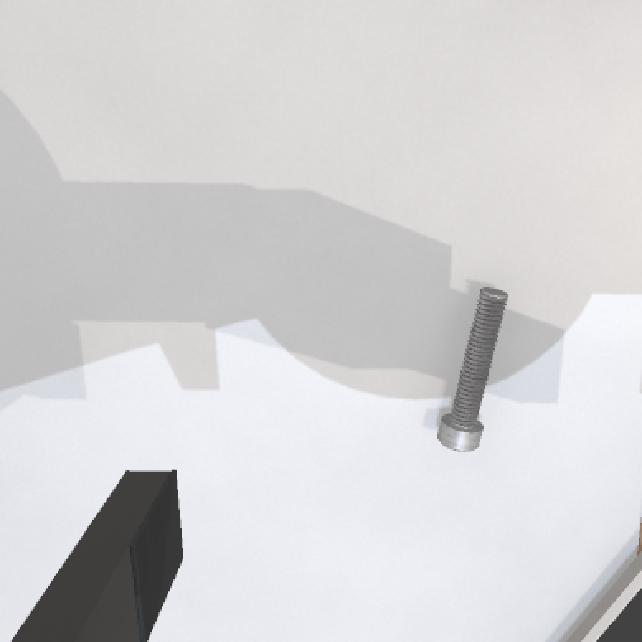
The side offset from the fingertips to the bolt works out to 0.8 centimeters right.
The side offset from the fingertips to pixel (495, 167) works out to 1.1 centimeters right.
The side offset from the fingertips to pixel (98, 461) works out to 7.5 centimeters left.
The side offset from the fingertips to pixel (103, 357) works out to 7.1 centimeters left.
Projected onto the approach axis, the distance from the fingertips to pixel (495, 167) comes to 5.0 centimeters.
